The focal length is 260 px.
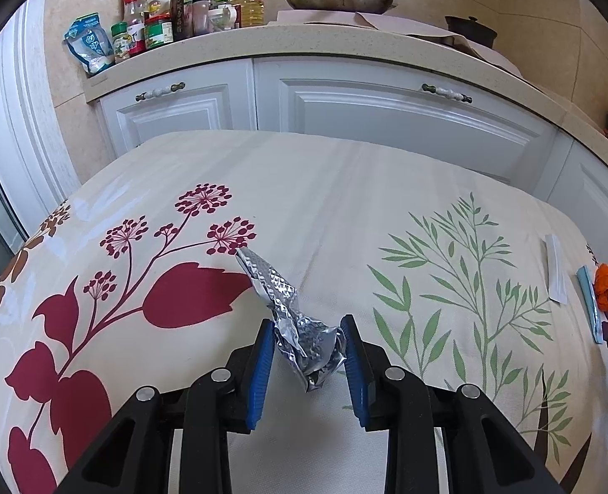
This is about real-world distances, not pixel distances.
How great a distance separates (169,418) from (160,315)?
95mm

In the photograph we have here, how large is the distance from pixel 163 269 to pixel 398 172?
9.93 inches

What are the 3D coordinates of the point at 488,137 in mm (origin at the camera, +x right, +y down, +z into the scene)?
(447, -276, 464)

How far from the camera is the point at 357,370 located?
3.05 inches

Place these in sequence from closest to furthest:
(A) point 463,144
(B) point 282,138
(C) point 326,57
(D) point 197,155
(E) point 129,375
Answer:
(E) point 129,375 < (D) point 197,155 < (B) point 282,138 < (C) point 326,57 < (A) point 463,144

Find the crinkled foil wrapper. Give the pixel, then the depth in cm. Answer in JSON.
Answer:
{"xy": [291, 316], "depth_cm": 11.3}

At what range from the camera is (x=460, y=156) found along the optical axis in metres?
0.51

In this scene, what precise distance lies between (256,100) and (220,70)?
0.10 m

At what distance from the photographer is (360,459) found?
8.5 centimetres

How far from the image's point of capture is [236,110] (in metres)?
0.46

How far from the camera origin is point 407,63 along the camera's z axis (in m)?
0.37

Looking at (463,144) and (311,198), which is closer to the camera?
(311,198)

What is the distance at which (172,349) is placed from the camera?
0.12 meters

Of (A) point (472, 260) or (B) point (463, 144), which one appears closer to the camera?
(A) point (472, 260)

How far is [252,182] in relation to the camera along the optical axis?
248 mm

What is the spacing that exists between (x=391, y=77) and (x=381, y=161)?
0.27 metres

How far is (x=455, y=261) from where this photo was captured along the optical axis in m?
0.17

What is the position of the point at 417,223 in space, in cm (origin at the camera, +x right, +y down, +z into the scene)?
(9.6, -2.1, 20.3)
